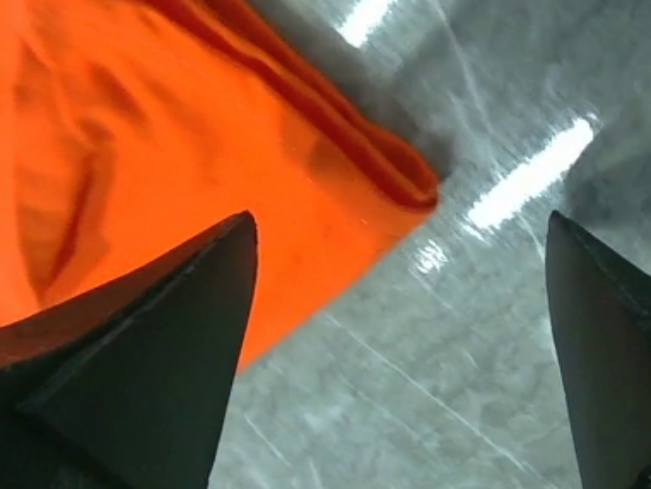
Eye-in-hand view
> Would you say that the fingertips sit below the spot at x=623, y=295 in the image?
no
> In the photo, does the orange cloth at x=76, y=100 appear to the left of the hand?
yes
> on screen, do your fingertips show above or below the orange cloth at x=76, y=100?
below
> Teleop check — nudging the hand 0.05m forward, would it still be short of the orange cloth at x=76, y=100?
no
